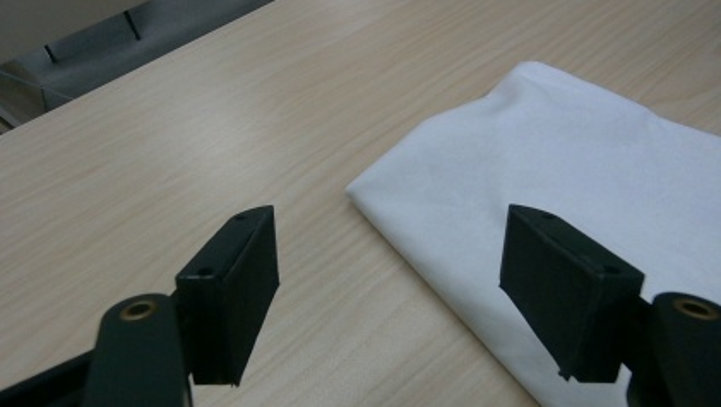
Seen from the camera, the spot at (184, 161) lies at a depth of 27.4 cm.
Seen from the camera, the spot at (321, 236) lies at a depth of 22.0 cm.
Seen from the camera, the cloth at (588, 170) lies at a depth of 18.5 cm.
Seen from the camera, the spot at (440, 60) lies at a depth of 29.9 cm.
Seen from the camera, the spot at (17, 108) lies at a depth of 135.8 cm.
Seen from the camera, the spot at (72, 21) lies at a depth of 122.5 cm.
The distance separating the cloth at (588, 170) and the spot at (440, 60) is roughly 15.9 cm.
